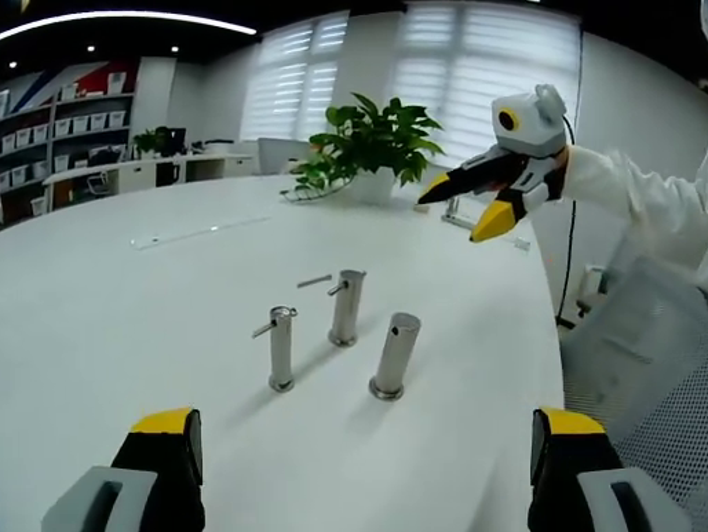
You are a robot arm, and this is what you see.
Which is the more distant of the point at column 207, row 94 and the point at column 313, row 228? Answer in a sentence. Between the point at column 207, row 94 and the point at column 313, row 228, the one lying at greater depth is the point at column 207, row 94.
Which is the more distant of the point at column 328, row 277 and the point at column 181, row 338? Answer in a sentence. Between the point at column 328, row 277 and the point at column 181, row 338, the one lying at greater depth is the point at column 328, row 277.
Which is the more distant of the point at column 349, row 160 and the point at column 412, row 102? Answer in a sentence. Between the point at column 349, row 160 and the point at column 412, row 102, the one lying at greater depth is the point at column 412, row 102.
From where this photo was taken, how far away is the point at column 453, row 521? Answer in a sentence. The z-distance from the camera to the point at column 453, row 521 is 108 mm.
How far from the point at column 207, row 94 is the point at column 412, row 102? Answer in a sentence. Taking depth into account, the point at column 412, row 102 and the point at column 207, row 94 are 3913 mm apart.
